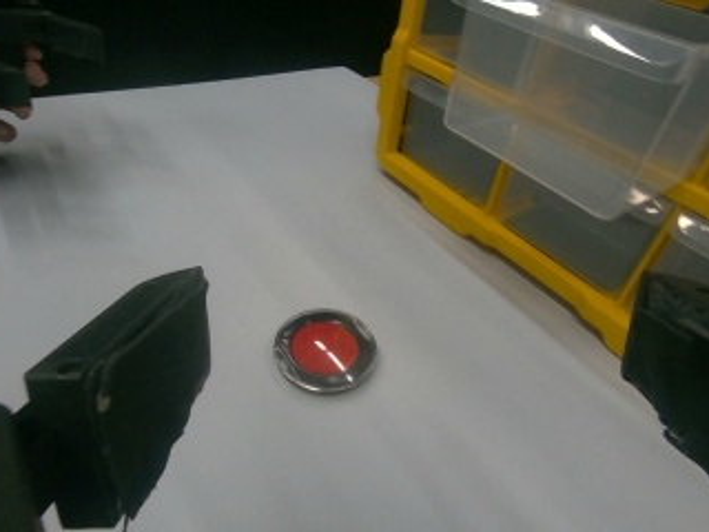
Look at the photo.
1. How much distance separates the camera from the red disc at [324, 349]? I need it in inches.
About 11.3in.
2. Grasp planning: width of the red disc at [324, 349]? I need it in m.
About 0.039m.
